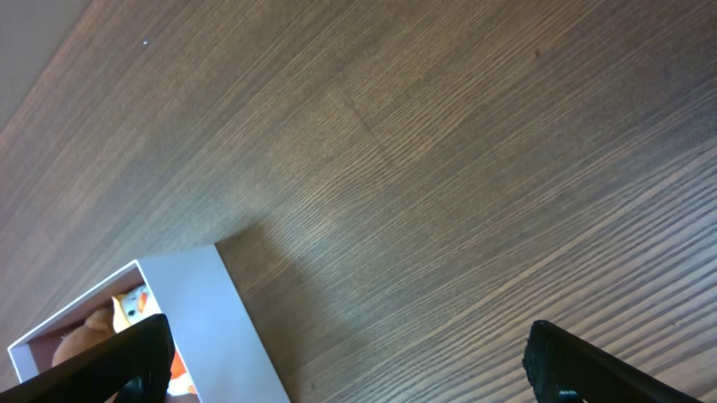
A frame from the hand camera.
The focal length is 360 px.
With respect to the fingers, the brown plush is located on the left.
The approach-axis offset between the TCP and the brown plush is 0.187 m.
